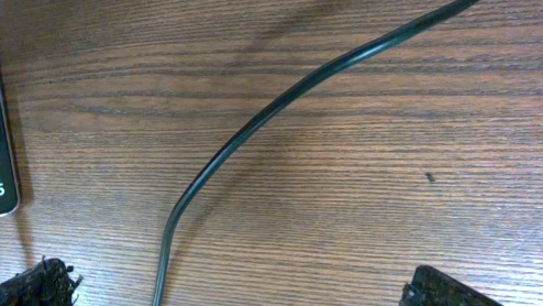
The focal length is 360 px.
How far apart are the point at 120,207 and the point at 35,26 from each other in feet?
0.389

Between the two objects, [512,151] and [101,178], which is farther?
[101,178]

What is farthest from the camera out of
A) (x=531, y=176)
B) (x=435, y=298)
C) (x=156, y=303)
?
(x=156, y=303)

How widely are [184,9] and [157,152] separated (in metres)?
0.075

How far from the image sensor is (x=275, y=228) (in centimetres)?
17.0

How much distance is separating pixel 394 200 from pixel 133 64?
0.146m

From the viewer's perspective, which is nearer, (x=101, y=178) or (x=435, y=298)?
(x=435, y=298)

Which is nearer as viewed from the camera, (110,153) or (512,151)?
(512,151)

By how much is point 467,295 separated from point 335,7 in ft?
0.433

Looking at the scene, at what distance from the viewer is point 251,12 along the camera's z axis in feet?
0.568

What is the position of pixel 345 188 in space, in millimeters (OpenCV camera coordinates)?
(33, 16, 164)

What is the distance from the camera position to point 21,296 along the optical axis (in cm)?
7.1

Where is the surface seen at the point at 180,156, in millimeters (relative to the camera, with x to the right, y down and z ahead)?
(-46, 2, 179)

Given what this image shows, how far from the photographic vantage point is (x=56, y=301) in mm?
84

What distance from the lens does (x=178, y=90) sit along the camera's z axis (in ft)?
0.589

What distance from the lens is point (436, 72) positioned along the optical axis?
0.520 ft

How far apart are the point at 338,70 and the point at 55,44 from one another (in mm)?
159

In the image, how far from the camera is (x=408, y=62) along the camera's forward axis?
0.160 metres

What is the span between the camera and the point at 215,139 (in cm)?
17.6

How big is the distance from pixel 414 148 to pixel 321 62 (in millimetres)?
56

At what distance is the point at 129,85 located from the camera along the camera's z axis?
0.185 metres

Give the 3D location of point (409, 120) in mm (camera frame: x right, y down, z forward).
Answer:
(59, -14, 160)

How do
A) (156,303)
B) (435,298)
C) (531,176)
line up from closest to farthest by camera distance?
1. (435,298)
2. (531,176)
3. (156,303)
